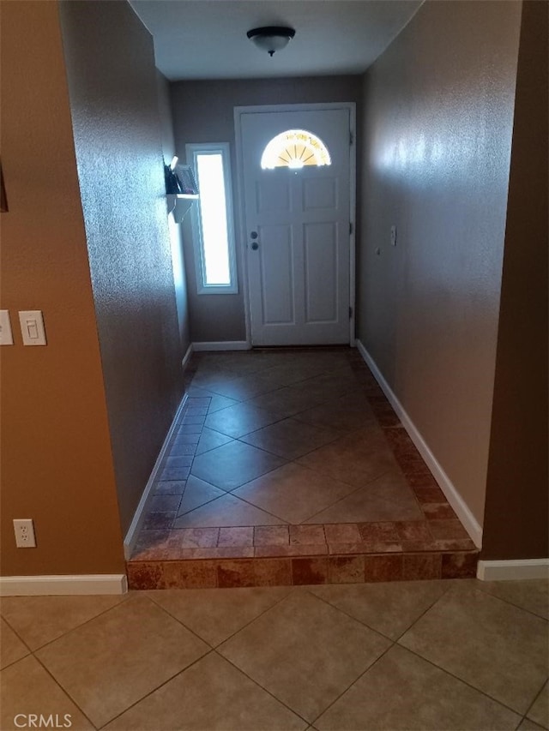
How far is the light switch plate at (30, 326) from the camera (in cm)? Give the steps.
Edges: (29, 310), (35, 346)
Actual span ~ 12.7 cm
Apparent span = sqrt((35 - 29)**2 + (346 - 310)**2) = 36 px
Focal length ~ 540 px
Distance = focal length * actual span / apparent span = 540 * 12.7 / 36 = 190.5 cm
